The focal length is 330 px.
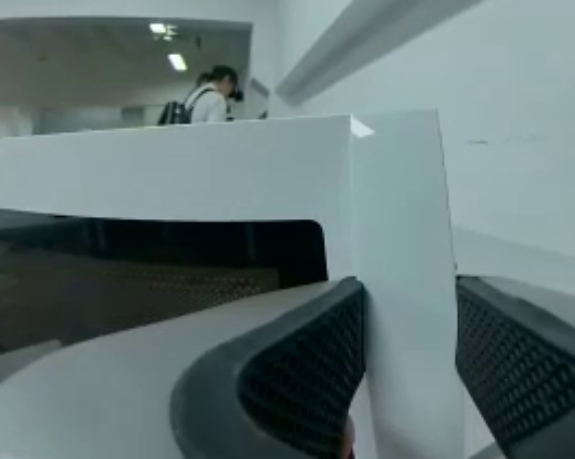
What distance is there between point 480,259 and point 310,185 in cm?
60.0

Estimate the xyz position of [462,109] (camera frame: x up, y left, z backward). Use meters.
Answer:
(0.283, -0.424, -0.694)

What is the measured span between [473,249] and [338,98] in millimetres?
1205

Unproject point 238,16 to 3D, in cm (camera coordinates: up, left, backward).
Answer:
(175.2, 53.3, -252.6)

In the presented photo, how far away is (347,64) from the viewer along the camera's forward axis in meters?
1.419

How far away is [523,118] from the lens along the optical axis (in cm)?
51.2

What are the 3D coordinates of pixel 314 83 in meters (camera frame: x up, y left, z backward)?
(0.924, -0.137, -2.008)

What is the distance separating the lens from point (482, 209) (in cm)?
70.7

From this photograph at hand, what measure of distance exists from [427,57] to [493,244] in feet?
1.847

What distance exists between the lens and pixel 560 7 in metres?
0.348

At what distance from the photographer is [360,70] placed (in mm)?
1277

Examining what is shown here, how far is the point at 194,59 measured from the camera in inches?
206.09

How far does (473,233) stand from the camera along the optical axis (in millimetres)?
737

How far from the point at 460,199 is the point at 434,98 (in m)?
0.299

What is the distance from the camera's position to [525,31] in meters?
0.441

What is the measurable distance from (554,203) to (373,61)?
3.039 ft

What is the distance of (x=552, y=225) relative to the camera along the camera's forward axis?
1.668 feet
